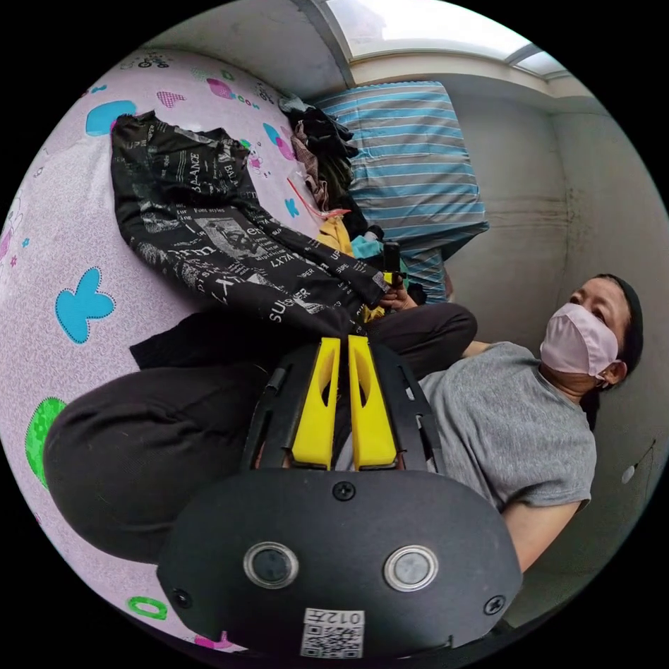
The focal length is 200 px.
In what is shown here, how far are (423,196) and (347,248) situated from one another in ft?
2.731

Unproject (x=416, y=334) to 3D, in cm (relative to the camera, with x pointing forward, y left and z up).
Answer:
(45.5, -19.5, 0.2)

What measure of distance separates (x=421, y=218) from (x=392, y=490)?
5.502ft

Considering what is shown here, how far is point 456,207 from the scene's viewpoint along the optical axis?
1.167 m

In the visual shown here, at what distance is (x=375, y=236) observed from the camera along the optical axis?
1.291m

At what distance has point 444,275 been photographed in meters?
1.739

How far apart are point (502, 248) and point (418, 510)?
114.00 inches

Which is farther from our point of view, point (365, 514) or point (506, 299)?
point (506, 299)

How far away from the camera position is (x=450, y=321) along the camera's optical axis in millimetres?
438

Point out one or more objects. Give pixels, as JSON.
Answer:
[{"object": "blue striped pillow", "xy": [420, 159]}, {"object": "pink patterned sheet", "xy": [60, 229]}, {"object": "black printed short sleeve shirt", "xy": [207, 236]}]

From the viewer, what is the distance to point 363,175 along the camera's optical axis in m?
1.152

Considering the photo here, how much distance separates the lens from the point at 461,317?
438 millimetres

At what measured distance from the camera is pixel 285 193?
693 millimetres

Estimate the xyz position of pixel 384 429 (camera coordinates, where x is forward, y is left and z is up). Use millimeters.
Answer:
(70, -19, -36)

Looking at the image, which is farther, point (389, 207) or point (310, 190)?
point (389, 207)

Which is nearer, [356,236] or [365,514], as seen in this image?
[365,514]

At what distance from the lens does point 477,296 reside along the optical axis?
228.3 cm

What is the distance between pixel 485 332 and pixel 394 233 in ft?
7.849
